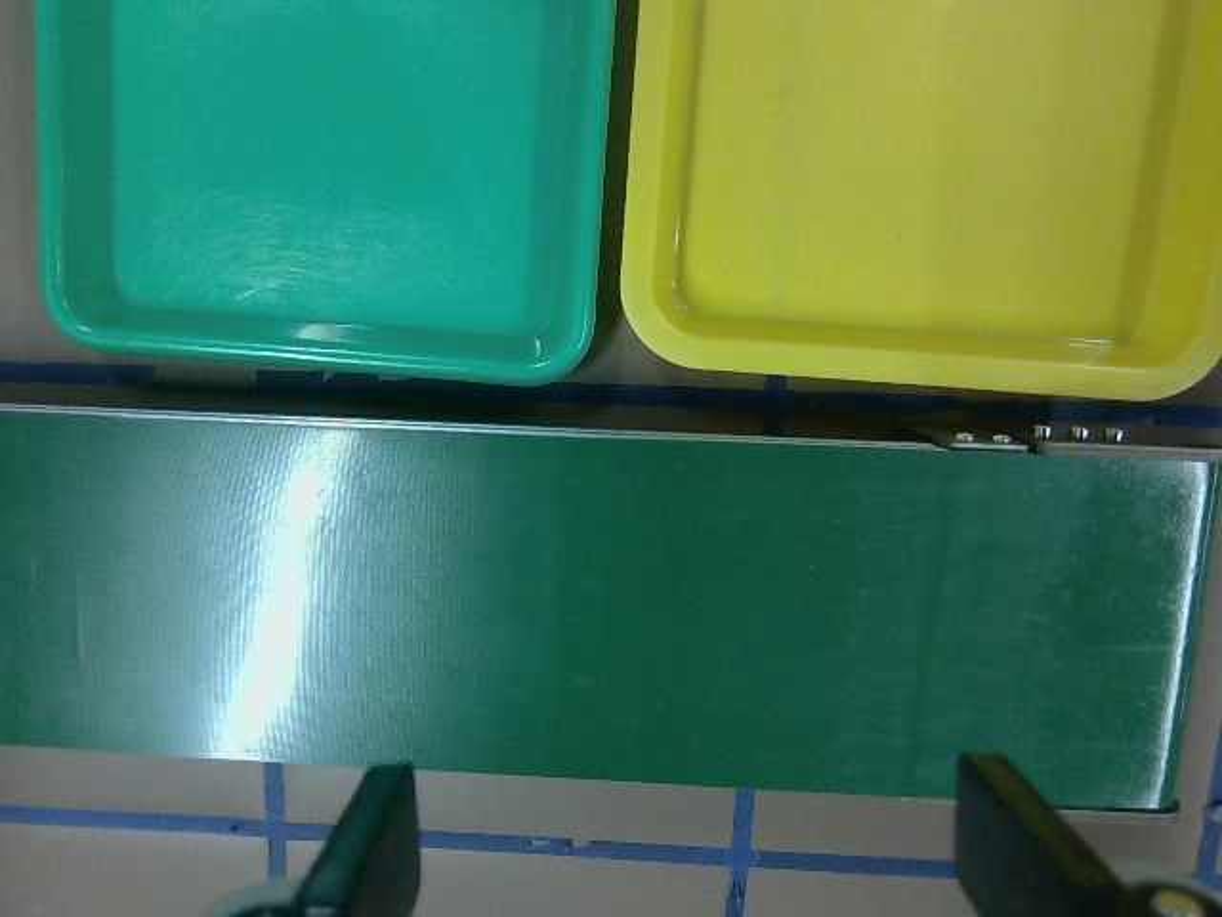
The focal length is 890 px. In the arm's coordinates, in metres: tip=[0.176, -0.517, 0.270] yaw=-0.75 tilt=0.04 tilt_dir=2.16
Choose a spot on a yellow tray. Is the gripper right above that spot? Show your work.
Yellow tray: pixel (927, 191)
Spot straight below the gripper: (667, 548)
Offset right in the picture ≈ 0.119 m
Offset up in the picture ≈ 0.149 m
Picture right, in the arm's axes = (cos(yaw), sin(yaw)) = (cos(-0.75), sin(-0.75)) = (0.732, -0.682)
Picture up, in the arm's axes = (-sin(yaw), cos(yaw)) = (0.682, 0.732)
Move = offset right × picture right + offset up × picture up = 0.119 × (0.732, -0.682) + 0.149 × (0.682, 0.732) = (0.189, 0.028) m
New position = tip + move = (0.176, -0.517) + (0.189, 0.028) = (0.365, -0.489) m
Length of the move = √(0.189² + 0.028²) = 0.191 m
Lined up (within 0.02 m)? 0.191 ≥ 0.02, so no
